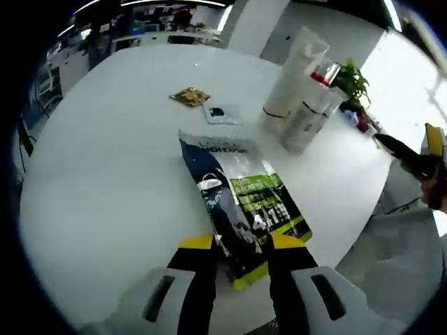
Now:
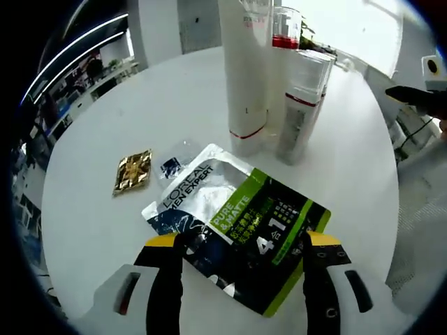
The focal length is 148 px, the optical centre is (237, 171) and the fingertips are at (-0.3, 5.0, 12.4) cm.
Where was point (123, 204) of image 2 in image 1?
[174, 109]
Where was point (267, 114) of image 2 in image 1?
[289, 113]
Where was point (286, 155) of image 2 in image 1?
[285, 139]
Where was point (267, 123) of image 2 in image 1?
[286, 117]
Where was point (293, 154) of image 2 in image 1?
[291, 140]
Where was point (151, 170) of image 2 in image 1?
[204, 105]
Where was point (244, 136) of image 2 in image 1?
[269, 115]
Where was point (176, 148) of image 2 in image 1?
[225, 105]
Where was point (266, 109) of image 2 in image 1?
[289, 110]
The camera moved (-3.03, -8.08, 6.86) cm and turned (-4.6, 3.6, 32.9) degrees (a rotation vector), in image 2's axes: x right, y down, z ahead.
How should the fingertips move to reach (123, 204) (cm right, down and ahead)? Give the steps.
Same point in image 1: (174, 109)
Lens distortion: too large to triangulate
Estimated depth ≈ 13.5 cm
Right of the camera ≈ -13.5 cm
Down from the camera ≈ 3.9 cm
From the fingertips = (right, down, depth) - fingertips = (-13.5, 3.9, 13.5) - (-0.3, 5.0, 12.4) = (-13.2, -1.1, 1.1) cm
Between the fingers? no
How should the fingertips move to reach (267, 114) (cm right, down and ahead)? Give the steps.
Same point in image 1: (289, 113)
Lens distortion: too large to triangulate
Estimated depth ≈ 14.2 cm
Right of the camera ≈ 3.1 cm
Down from the camera ≈ -5.9 cm
From the fingertips = (right, down, depth) - fingertips = (3.1, -5.9, 14.2) - (-0.3, 5.0, 12.4) = (3.4, -10.9, 1.8) cm
Between the fingers? no
